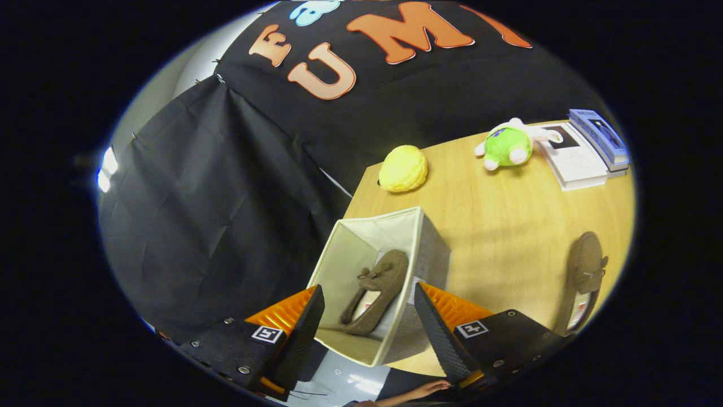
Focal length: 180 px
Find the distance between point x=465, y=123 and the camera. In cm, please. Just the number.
56.7
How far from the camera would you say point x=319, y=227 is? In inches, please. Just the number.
39.6
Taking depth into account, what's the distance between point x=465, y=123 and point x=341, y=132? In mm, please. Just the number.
569
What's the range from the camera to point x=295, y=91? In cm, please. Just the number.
65.0
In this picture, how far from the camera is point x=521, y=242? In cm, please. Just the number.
26.2
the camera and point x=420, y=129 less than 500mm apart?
No.
